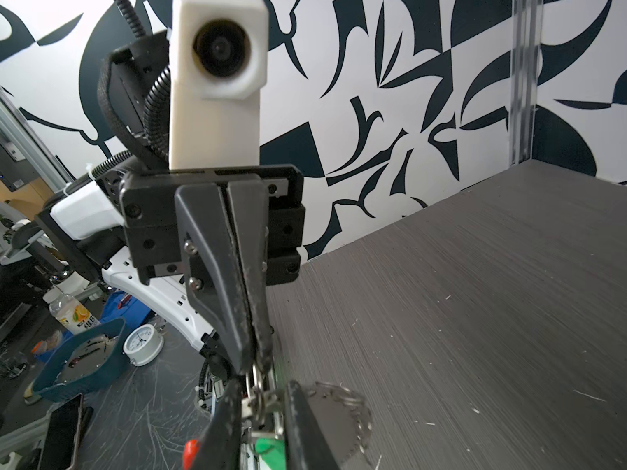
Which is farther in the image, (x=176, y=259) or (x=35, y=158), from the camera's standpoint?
(x=35, y=158)

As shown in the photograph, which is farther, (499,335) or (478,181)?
(478,181)

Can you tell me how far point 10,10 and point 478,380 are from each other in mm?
932

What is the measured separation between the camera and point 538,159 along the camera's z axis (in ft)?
2.58

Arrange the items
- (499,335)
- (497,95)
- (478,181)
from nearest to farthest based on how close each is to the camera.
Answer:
(499,335), (497,95), (478,181)

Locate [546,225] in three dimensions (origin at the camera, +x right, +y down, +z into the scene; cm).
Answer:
(41.8, -1.7, 59.6)

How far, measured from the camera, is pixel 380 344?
1.636 feet

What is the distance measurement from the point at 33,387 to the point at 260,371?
86.5 centimetres

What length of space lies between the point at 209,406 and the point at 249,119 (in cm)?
51.0

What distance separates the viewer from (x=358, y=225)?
0.81 m

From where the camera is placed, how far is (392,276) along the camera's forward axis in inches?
23.88

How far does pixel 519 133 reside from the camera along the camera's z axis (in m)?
0.78

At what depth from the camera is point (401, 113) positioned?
0.69 meters

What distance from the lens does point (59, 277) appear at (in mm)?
964

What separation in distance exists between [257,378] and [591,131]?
2.728 ft

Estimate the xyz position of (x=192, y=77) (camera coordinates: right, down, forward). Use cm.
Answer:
(-4.7, -5.7, 10.0)

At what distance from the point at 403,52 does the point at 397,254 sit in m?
0.40

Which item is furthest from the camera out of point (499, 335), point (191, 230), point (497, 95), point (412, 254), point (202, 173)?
point (497, 95)

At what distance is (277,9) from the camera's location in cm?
52.4

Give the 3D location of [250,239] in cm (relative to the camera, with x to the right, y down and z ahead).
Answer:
(-2.7, 0.2, 11.4)

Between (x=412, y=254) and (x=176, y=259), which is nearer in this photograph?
(x=176, y=259)

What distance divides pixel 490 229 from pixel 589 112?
0.916ft

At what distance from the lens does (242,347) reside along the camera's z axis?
0.288ft
